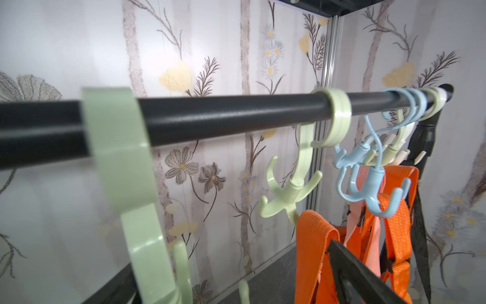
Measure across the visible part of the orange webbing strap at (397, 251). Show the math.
Actual span ~ 2.7 cm
Opposite edges: (387, 251), (411, 251)
Span in the image = 411 - 387 = 24 px
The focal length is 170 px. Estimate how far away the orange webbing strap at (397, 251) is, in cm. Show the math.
Distance = focal length * actual span / span in the image = 170 * 2.7 / 24 = 19.1 cm
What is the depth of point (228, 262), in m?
0.68
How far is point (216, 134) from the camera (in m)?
0.08
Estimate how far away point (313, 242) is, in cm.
15.5
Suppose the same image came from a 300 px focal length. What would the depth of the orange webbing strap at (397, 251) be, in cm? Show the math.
Distance = focal length * actual span / span in the image = 300 * 2.7 / 24 = 33.8 cm
